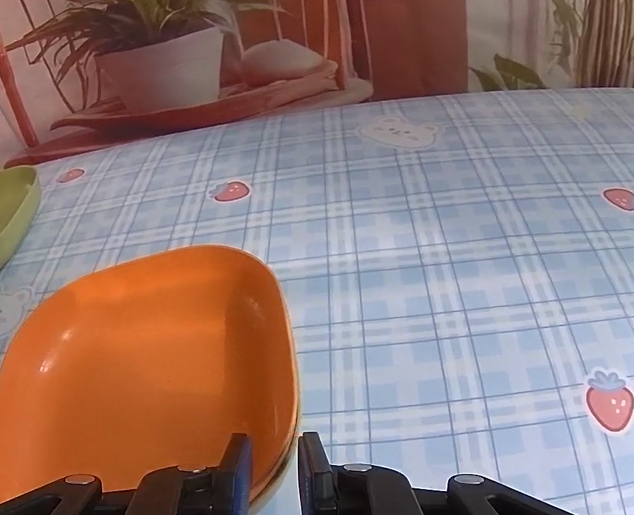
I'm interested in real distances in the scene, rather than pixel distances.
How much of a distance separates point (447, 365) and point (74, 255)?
0.267 meters

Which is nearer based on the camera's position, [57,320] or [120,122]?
[57,320]

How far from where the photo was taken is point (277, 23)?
510 mm

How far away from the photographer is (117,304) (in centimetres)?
22.5

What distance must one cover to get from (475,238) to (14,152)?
0.586 metres

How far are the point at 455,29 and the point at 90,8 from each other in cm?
39.6

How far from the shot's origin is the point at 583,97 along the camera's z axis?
421 mm

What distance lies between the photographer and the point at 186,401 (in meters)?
0.194

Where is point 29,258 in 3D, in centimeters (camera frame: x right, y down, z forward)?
(-22.1, -0.5, 35.0)

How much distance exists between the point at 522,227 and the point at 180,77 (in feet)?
1.340

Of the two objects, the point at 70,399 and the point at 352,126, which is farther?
the point at 352,126

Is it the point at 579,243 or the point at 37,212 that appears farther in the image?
the point at 37,212

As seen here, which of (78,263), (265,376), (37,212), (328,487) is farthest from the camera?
(37,212)

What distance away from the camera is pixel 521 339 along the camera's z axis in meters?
0.233

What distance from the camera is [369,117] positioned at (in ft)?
1.393

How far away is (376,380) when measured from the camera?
0.229 m

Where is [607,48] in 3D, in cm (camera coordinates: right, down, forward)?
(35.3, -26.4, 51.0)

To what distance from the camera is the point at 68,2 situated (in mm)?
459

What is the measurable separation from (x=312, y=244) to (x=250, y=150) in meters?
0.138

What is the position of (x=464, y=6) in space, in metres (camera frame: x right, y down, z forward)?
(0.164, -0.279, 0.499)

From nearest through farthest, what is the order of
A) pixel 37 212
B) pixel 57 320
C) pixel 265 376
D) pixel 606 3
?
pixel 265 376 < pixel 57 320 < pixel 37 212 < pixel 606 3

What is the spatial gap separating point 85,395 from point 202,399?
53mm

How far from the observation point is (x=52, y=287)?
0.319 meters
